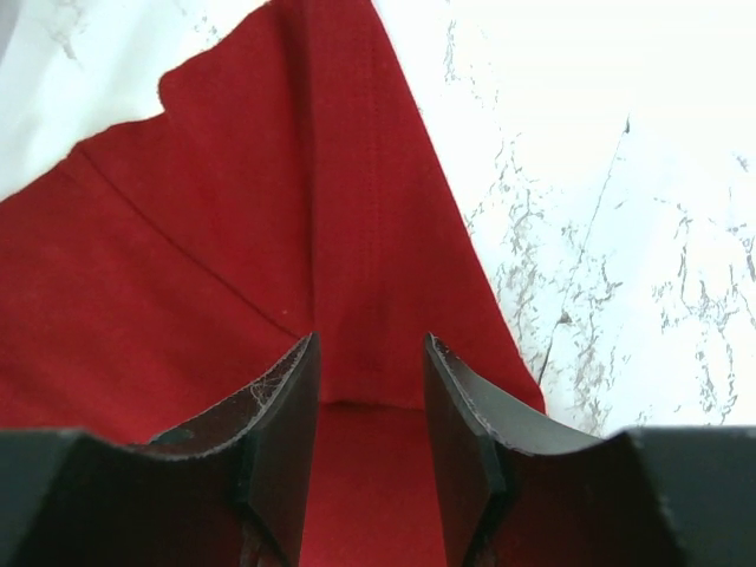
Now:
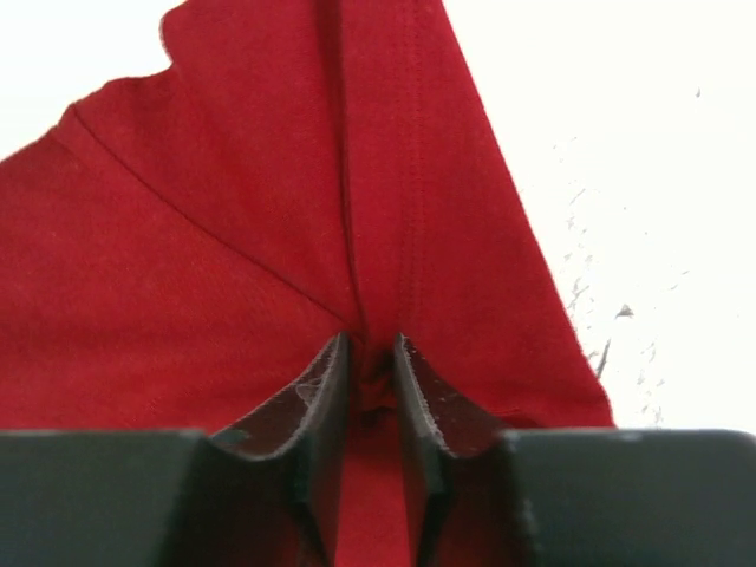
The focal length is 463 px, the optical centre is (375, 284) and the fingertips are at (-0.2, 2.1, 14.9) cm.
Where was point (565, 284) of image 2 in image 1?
[511, 296]
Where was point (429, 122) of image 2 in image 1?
[385, 159]
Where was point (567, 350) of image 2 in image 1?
[506, 353]
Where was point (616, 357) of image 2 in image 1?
[556, 358]
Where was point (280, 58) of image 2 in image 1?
[257, 114]
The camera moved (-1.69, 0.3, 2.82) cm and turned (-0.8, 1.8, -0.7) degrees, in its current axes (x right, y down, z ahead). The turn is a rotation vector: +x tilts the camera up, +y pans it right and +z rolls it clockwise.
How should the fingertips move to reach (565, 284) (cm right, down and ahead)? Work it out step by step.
In image 1: (511, 296)
Lens distortion: small
Corrected for the turn = (511, 296) rotated by (0.8, -1.8, 0.7) degrees = (495, 291)
Parallax in x = 495 - 565 = -70 px
Pixels from centre = 495 - 375 = 120 px
Depth = (focal length * move right - pixels from centre * move ahead) / parallax = (463 * (-1.69) - 120 * 2.82) / (-70) = (-782.47 - 338.4) / (-70) = -1120.87 / (-70) = 16.0 cm
Right of the camera = (x - centre x) * depth / focal length = (565 - 375) * 16.0 / 463 = 6.6 cm
Down from the camera = (y - centre y) * depth / focal length = (284 - 284) * 16.0 / 463 = 0.0 cm
Offset = (right, down, depth) - fingertips = (6.6, 0.0, 16.0) - (-0.2, 2.1, 14.9) = (6.8, -2.1, 1.1) cm
Between the fingers? no
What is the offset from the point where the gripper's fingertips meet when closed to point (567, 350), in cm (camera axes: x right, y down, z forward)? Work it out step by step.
In image 1: (506, 353)
Lens distortion: small
Corrected for the turn = (506, 353) rotated by (0.8, -1.8, 0.7) degrees = (489, 347)
Parallax in x = 489 - 567 = -78 px
Pixels from centre = 489 - 375 = 114 px
Depth = (focal length * move right - pixels from centre * move ahead) / parallax = (463 * (-1.69) - 114 * 2.82) / (-78) = (-782.47 - 321.48) / (-78) = -1103.95 / (-78) = 14.2 cm
Right of the camera = (x - centre x) * depth / focal length = (567 - 375) * 14.2 / 463 = 5.9 cm
Down from the camera = (y - centre y) * depth / focal length = (350 - 284) * 14.2 / 463 = 2.0 cm
Offset = (right, down, depth) - fingertips = (5.9, 2.0, 14.2) - (-0.2, 2.1, 14.9) = (6.1, -0.1, -0.7) cm
Between the fingers? no
